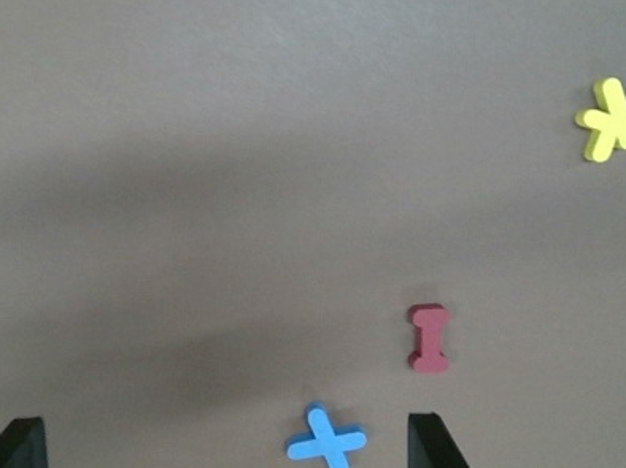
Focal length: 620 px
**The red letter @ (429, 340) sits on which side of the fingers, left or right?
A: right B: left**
A

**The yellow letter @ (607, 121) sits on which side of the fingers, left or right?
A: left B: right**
B

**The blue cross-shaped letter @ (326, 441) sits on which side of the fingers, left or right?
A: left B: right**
B

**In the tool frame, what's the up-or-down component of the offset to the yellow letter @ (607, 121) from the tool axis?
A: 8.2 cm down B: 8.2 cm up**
B

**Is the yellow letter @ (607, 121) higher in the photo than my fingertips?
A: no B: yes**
B

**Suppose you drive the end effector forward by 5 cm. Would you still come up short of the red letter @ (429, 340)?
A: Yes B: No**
A

